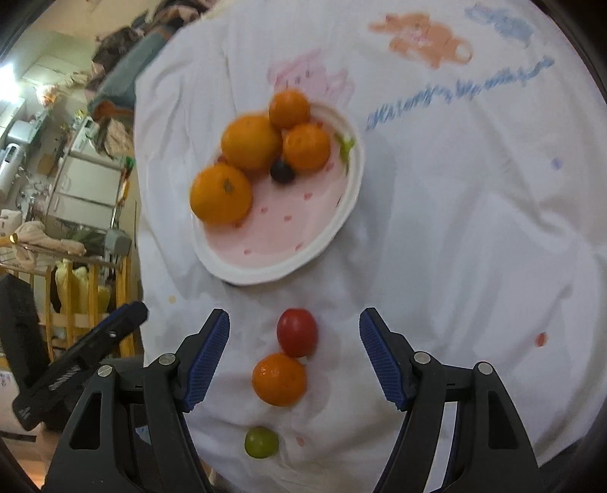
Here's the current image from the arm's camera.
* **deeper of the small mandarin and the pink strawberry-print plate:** pink strawberry-print plate
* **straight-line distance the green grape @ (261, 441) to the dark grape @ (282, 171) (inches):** 9.7
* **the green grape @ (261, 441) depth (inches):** 6.0
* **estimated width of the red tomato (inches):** 1.3
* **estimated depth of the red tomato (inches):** 6.6
